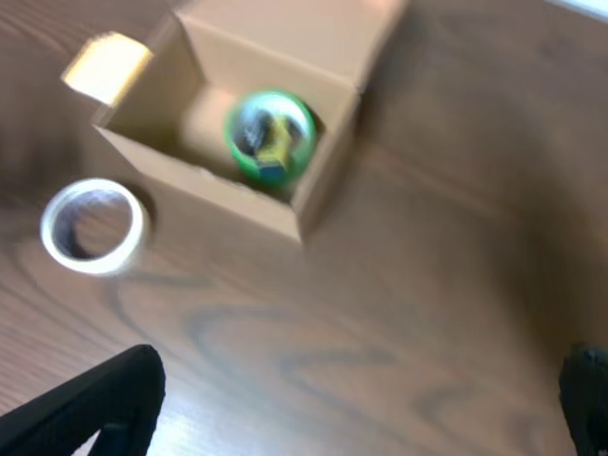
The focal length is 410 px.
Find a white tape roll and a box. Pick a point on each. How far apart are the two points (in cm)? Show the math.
White tape roll: at (91, 191), depth ≈ 42.3 cm
Box: at (236, 48), depth ≈ 39.5 cm
Gap across the image ≈ 20.9 cm
Depth gap = 42.3 − 39.5 = 2.8 cm
Distance = √(gap across the image² + depth gap²) = √(20.9² + 2.8²) = 21.1 cm
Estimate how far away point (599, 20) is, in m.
0.557
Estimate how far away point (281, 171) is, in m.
0.406
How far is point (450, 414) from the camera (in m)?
0.393
